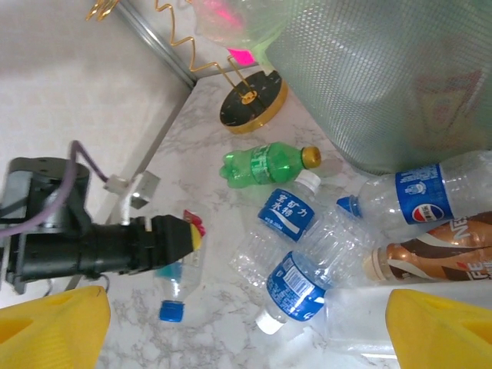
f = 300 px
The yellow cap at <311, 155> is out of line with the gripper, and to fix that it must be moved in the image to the left.
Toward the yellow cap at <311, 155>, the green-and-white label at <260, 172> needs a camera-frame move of 0.07 m to the right, 0.02 m up and 0.01 m back.
